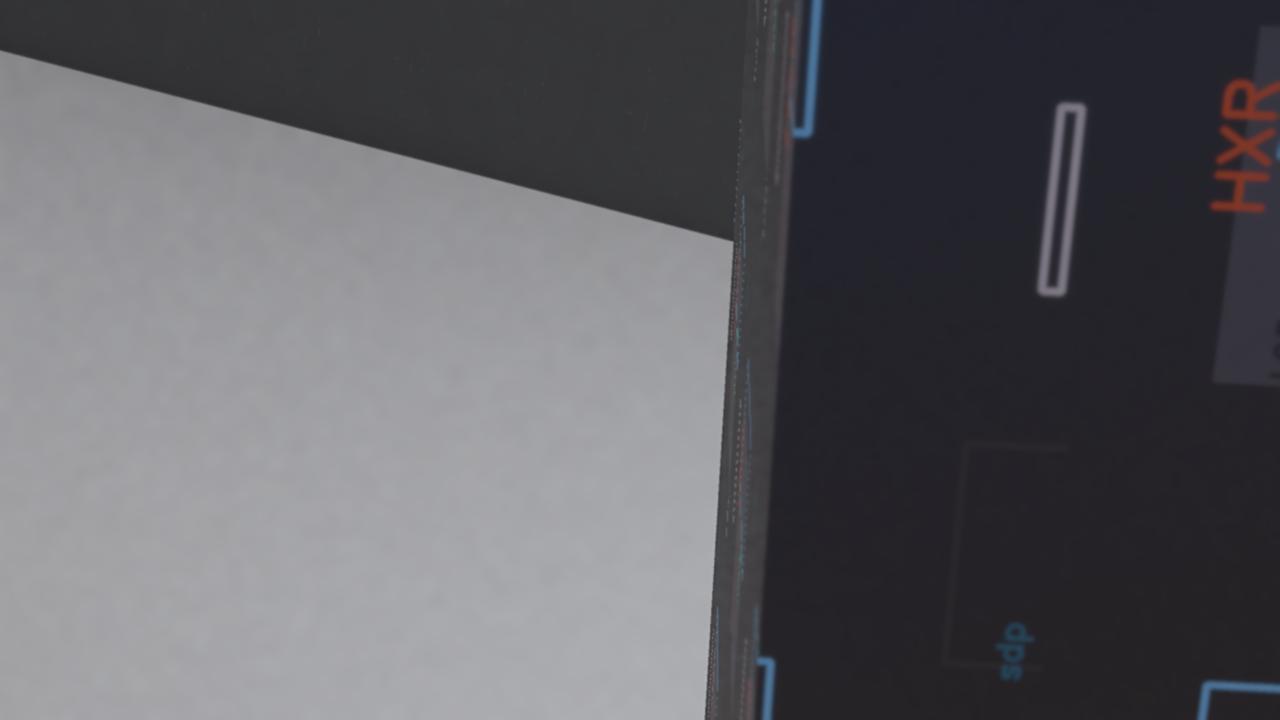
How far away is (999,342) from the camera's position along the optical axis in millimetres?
223

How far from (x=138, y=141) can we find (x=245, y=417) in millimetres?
1130

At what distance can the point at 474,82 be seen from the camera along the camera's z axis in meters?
3.724

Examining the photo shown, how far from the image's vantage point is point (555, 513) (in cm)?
264.4

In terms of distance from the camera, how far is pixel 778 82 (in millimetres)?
258

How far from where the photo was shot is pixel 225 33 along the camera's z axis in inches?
157.51

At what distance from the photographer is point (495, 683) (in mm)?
2290

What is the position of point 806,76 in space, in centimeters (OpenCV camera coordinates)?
(1.4, -2.4, 21.5)

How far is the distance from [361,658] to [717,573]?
194.7cm

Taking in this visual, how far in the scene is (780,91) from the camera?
25.1 centimetres

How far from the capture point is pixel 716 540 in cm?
43.0

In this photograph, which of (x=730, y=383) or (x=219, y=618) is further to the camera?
(x=219, y=618)

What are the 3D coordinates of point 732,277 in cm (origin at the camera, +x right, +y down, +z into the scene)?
(1.5, -1.4, 41.3)

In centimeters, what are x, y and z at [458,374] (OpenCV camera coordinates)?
(-21.7, 1.7, 300.4)

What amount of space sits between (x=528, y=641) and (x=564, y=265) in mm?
1100

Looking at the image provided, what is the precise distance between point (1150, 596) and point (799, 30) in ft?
0.204

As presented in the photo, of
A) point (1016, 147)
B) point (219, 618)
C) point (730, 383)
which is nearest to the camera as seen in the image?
point (1016, 147)

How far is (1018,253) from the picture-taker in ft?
0.723

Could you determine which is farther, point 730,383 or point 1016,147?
point 730,383

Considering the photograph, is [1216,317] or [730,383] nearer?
[1216,317]

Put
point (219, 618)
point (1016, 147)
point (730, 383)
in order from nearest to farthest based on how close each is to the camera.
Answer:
1. point (1016, 147)
2. point (730, 383)
3. point (219, 618)

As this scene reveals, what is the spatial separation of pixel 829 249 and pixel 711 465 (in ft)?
8.414

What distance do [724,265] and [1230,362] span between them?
10.521ft
